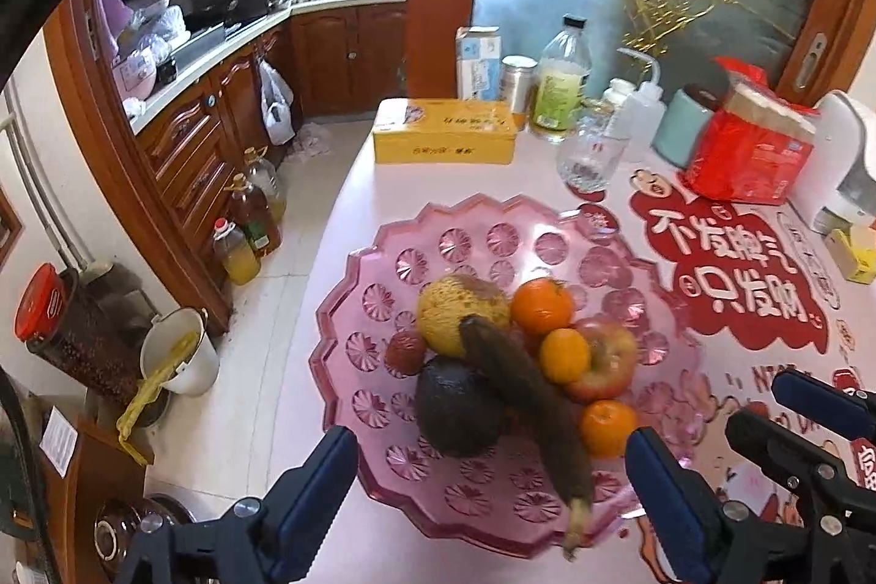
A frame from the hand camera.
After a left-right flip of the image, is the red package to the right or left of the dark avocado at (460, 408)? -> left
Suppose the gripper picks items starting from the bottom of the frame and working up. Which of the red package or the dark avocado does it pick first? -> the dark avocado
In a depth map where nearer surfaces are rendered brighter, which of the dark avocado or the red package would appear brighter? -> the dark avocado
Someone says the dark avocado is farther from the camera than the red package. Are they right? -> no
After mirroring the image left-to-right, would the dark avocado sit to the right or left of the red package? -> right
